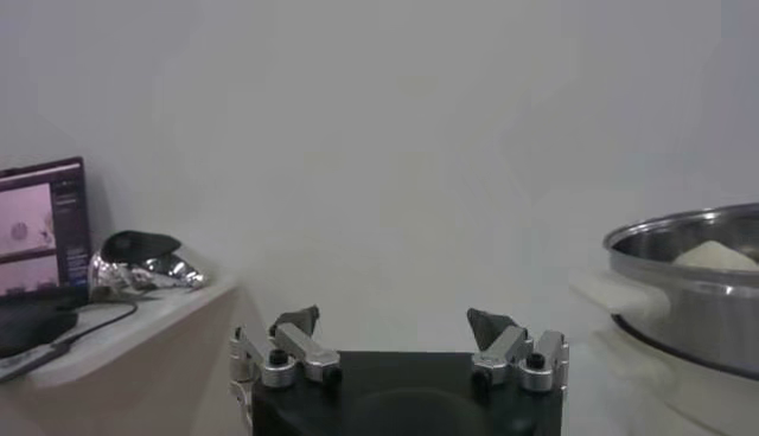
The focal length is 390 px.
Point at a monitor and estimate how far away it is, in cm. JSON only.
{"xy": [45, 250], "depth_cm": 76.3}
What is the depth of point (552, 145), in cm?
65.6
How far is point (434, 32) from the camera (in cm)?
66.8
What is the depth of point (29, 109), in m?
0.782
